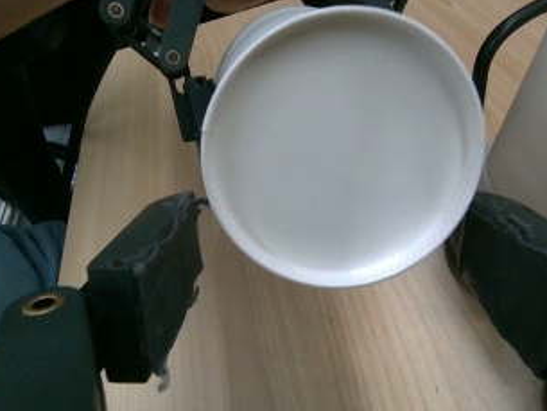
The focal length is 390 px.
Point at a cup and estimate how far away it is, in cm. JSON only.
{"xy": [343, 128], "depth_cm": 8.3}
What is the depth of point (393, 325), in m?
0.218
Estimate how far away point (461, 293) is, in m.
0.222
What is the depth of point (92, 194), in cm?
33.2
